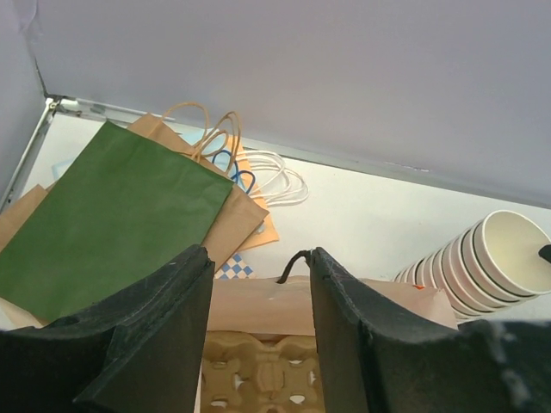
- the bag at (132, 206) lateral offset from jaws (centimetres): left: 18.4
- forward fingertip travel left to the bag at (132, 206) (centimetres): 23.7
